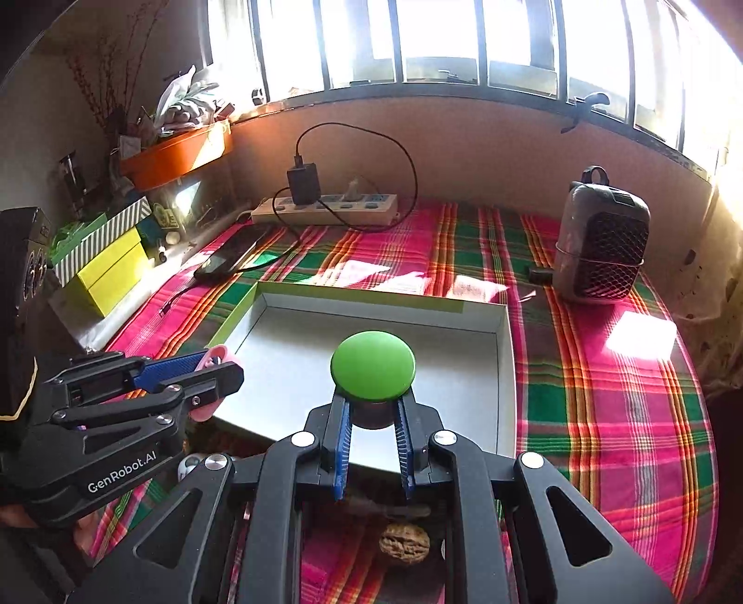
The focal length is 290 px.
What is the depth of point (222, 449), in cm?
18.4
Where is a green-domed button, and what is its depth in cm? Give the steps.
Position in the image: (372, 365)
Edges: (330, 366), (414, 366)
Apparent size = 414 - 330 = 84 px
Real size ≈ 3.3 cm
Depth = focal length * real size / apparent size = 290 * 3.3 / 84 = 11.4 cm
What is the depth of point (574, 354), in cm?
21.5
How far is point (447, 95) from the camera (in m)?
0.35
